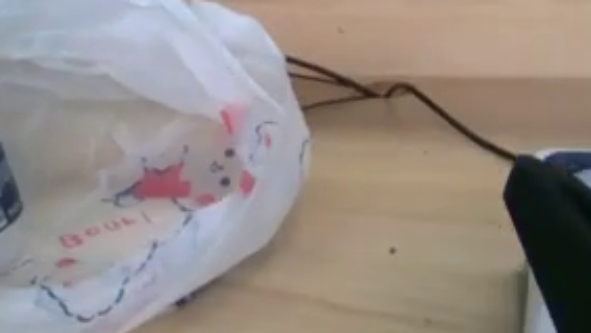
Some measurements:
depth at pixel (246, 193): 36.8 centimeters
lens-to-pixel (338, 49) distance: 69.0 centimeters
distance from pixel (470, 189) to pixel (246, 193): 17.1 centimeters
